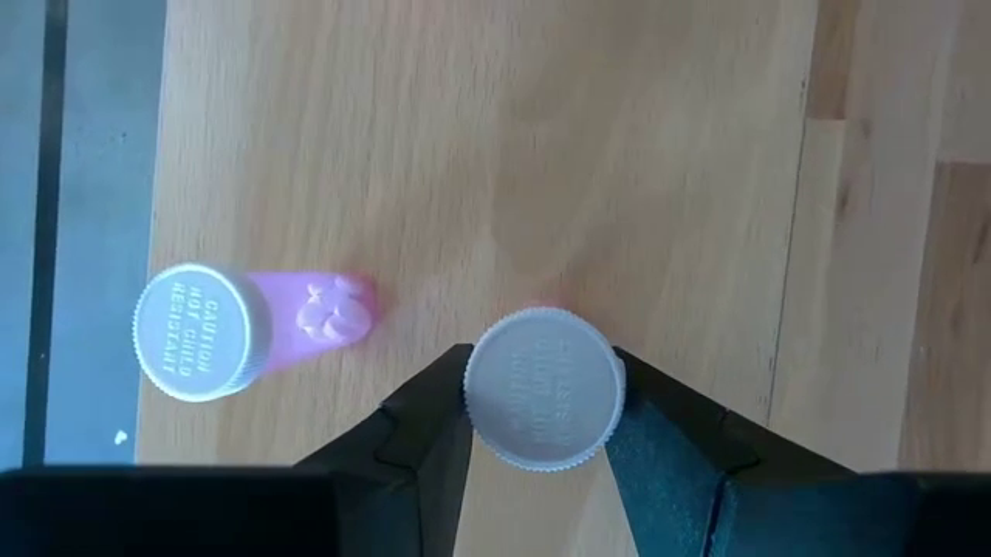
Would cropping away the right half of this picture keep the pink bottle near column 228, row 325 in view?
yes
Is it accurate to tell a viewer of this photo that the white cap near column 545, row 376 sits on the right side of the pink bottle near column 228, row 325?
yes
